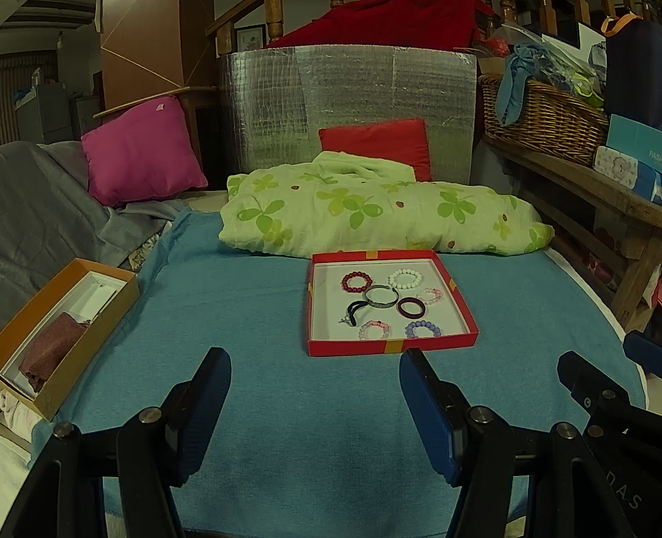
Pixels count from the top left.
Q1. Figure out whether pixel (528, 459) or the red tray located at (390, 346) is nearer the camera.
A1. pixel (528, 459)

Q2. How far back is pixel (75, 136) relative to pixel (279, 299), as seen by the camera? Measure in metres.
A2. 2.456

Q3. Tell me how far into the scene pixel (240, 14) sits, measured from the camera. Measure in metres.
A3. 0.953

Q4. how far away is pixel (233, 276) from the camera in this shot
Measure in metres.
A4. 0.657

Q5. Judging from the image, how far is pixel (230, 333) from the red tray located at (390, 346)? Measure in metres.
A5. 0.262

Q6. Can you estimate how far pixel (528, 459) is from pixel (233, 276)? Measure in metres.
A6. 0.653

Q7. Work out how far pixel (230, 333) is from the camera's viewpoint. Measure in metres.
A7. 0.504

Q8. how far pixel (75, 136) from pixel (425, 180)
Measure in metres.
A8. 4.635

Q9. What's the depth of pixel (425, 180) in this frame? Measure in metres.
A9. 1.093

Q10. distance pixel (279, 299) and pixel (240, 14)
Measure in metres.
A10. 1.209

